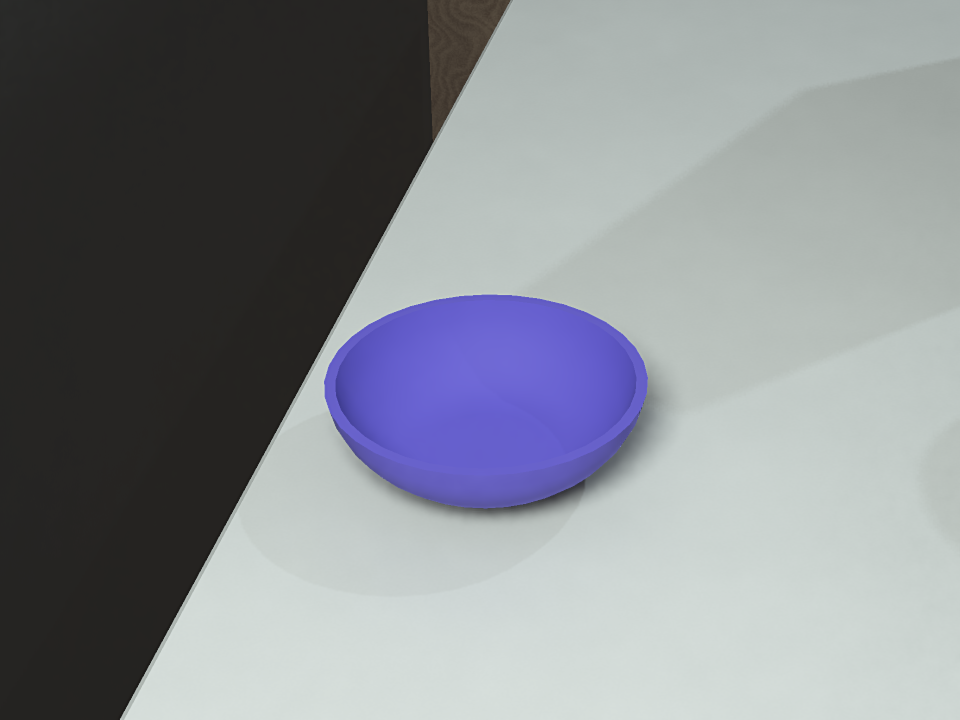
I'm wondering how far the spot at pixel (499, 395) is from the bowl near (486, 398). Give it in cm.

0.4 centimetres

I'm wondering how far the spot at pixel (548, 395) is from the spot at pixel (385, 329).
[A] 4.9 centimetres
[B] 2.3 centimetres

A

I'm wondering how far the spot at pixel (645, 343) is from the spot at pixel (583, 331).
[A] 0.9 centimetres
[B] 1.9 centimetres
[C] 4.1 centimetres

C

